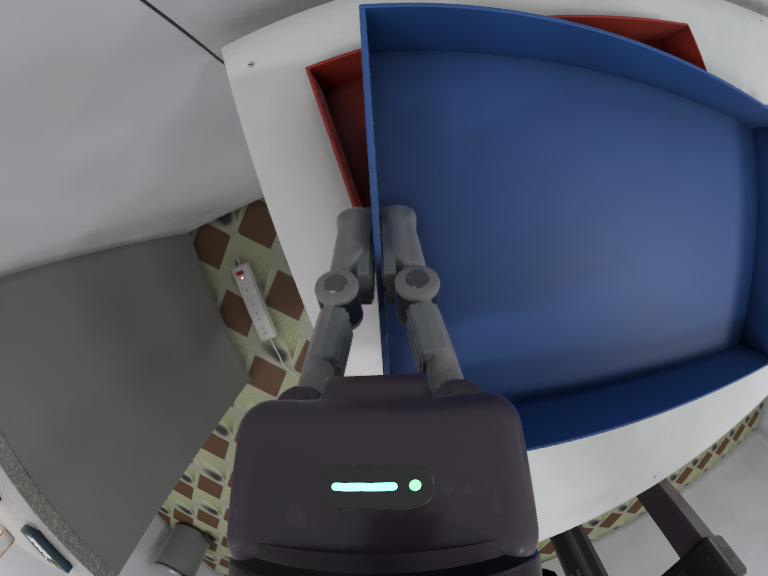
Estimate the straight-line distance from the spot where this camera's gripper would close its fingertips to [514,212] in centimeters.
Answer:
6.3

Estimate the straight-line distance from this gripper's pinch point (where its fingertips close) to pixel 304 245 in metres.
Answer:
0.096

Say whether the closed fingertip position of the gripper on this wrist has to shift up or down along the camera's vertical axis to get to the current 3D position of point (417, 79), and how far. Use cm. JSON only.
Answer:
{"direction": "up", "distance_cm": 7.0}

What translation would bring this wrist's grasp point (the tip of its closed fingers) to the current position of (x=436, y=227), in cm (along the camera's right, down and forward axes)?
(2.4, -0.8, 1.8)

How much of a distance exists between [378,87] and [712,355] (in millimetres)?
270

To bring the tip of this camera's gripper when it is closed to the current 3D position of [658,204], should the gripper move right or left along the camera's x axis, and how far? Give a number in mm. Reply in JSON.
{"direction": "right", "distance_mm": 148}

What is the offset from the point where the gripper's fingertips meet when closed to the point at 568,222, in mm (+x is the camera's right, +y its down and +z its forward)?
(87, -13, 18)

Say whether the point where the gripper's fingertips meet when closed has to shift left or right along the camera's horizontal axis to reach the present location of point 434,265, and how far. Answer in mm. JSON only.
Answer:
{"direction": "right", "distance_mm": 24}

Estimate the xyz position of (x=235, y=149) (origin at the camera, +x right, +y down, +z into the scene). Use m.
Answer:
(-0.227, -0.212, 0.452)

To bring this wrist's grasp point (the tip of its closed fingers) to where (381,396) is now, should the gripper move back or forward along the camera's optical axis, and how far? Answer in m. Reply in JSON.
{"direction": "back", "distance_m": 0.055}

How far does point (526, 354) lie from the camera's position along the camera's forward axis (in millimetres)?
151

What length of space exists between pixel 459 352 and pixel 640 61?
16.3cm

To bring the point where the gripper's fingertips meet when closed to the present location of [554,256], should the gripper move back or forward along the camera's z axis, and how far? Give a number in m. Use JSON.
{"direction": "forward", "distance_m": 0.021}

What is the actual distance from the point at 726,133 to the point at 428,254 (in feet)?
0.735

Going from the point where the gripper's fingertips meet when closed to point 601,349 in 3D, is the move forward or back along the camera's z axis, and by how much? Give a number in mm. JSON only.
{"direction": "forward", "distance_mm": 33}

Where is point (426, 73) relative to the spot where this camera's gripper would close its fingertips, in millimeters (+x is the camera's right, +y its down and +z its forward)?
(20, -73, 2)

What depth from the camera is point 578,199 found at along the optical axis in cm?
13.4

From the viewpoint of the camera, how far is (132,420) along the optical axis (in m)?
0.568

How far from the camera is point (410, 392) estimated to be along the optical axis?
0.211 ft

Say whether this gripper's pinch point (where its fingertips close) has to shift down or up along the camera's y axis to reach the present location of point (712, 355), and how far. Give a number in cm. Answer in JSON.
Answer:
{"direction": "down", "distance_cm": 6.4}
